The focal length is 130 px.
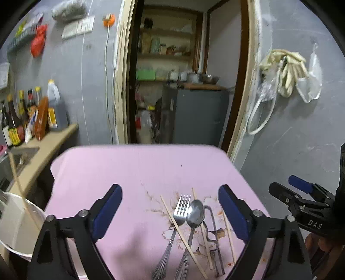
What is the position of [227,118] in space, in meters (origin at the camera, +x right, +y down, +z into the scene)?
(0.525, -0.294, 1.111)

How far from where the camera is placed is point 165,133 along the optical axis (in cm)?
137.5

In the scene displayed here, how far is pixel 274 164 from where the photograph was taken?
60.4cm

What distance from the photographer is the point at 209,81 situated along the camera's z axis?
1.045 meters

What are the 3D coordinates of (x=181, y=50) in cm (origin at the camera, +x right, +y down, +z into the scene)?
(15.3, -142.1, 148.7)

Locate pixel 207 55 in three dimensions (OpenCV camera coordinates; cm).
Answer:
(48.0, -123.8, 135.3)

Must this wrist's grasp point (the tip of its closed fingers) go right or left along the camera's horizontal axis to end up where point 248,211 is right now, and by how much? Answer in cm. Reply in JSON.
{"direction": "right", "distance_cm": 5.0}

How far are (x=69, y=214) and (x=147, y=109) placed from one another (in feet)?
5.554

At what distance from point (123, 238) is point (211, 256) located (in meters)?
0.149

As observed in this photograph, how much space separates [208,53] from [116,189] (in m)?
1.842

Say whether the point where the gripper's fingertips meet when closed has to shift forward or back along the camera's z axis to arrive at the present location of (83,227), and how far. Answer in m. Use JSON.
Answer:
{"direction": "back", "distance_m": 0.078}

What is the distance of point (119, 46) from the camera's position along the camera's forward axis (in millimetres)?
418

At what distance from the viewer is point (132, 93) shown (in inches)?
49.85

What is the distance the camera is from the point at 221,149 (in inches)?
37.89

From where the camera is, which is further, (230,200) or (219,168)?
(219,168)

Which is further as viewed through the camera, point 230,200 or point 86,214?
point 230,200

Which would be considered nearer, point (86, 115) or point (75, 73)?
point (75, 73)

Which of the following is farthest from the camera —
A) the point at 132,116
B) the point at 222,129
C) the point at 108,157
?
the point at 132,116

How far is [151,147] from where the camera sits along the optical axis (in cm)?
38.1

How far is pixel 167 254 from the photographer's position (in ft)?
0.533

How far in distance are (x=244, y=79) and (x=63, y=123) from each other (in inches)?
39.93

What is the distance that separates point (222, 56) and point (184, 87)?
25.69 inches

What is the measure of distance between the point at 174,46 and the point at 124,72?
4.805ft

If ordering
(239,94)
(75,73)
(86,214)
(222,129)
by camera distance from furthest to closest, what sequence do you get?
(222,129), (239,94), (75,73), (86,214)

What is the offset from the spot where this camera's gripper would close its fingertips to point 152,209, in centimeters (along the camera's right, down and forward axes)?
(-3.6, 8.0, 10.9)

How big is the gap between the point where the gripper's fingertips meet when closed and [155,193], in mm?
158

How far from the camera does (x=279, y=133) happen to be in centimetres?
55.2
